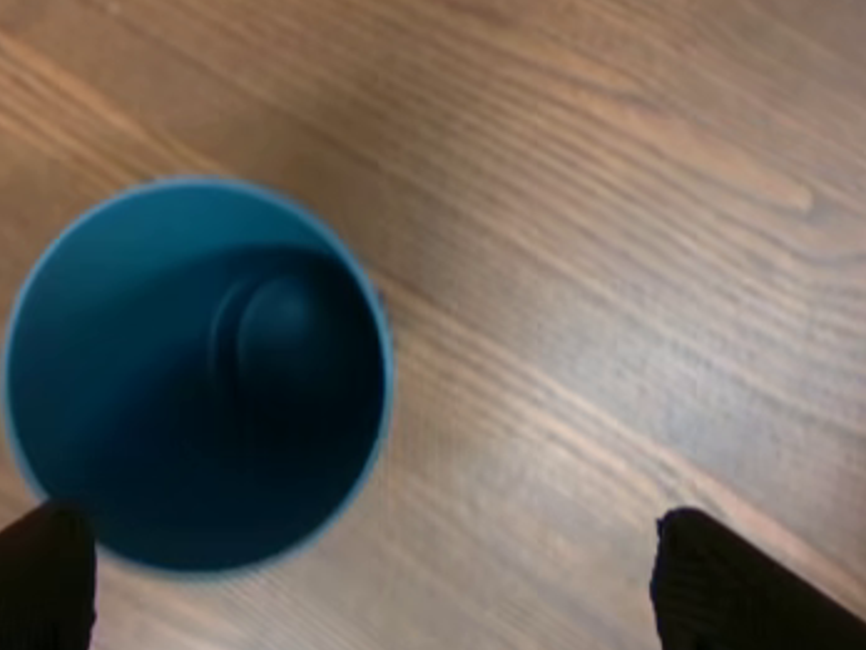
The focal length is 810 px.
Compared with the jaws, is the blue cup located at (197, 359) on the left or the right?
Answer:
left
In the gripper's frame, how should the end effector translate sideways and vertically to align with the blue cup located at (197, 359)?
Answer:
left by 2.7 in and down by 3.9 in
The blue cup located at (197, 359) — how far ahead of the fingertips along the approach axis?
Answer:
7.3 in
